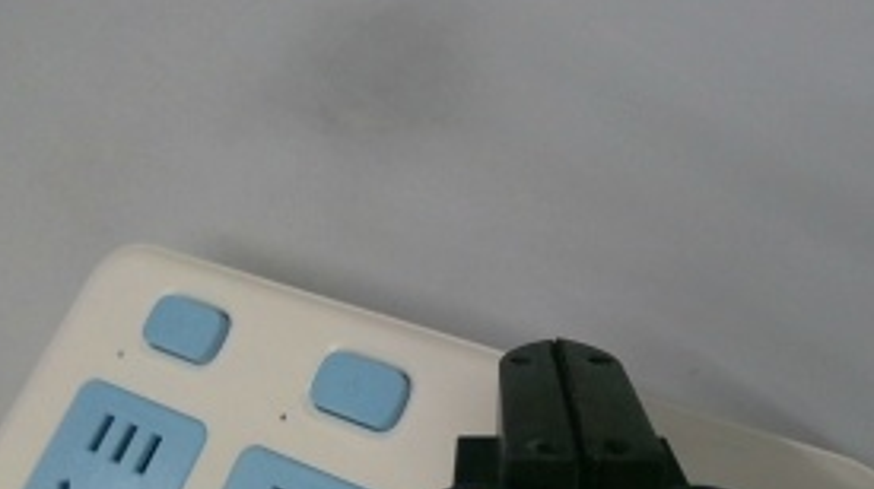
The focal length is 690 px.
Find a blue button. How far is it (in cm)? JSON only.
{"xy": [360, 388], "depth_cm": 12.6}
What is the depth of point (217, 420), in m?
0.131
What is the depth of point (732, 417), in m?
0.137
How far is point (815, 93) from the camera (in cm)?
15.7
